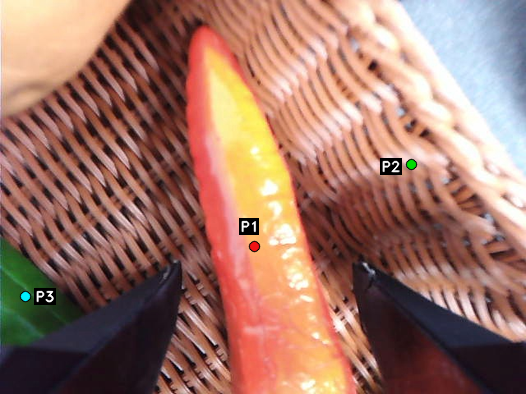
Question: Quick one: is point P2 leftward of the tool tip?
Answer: no

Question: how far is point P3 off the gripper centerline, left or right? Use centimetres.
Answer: left 7.4cm

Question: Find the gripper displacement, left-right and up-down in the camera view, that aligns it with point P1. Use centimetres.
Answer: left 0.4cm, then up 1.9cm

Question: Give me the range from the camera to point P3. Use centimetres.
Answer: 11.3cm

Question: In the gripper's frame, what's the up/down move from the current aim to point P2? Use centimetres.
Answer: up 4.3cm

